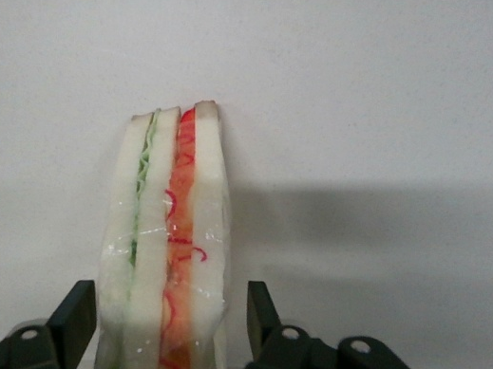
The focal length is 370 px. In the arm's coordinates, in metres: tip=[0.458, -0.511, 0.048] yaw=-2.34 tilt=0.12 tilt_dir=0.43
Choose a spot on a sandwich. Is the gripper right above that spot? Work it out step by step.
Sandwich: at (167, 276)
Going straight down, the gripper lands at: (173, 294)
Gap right in the picture ≈ 0.002 m
Gap up in the picture ≈ 0.018 m
Picture right, in the arm's axes = (cos(yaw), sin(yaw)) = (cos(-2.34), sin(-2.34)) = (-0.696, -0.718)
Picture up, in the arm's axes = (-sin(yaw), cos(yaw)) = (0.718, -0.696)
Move = gap right * picture right + gap up * picture up = 0.002 * (-0.696, -0.718) + 0.018 * (0.718, -0.696) = (0.012, -0.014) m
New position = tip + move = (0.458, -0.511) + (0.012, -0.014) = (0.470, -0.525) m
Length of the move = sqrt(0.012^2 + (-0.014)^2) = 0.018 m
Lined up (within 0.02 m)? 0.018 < 0.02, so yes
